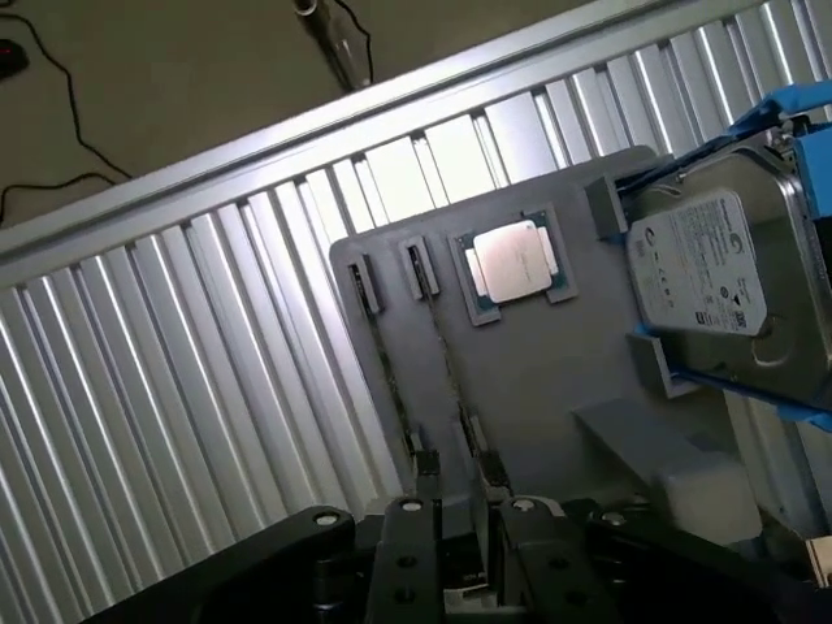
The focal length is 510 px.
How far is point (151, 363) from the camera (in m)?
0.338
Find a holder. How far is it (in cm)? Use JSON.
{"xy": [546, 377], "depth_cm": 31.4}
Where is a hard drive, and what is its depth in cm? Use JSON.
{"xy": [729, 278], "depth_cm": 20.5}
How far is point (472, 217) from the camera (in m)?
0.312
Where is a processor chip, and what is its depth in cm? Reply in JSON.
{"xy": [514, 260], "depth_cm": 29.8}
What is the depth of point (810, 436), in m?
0.318
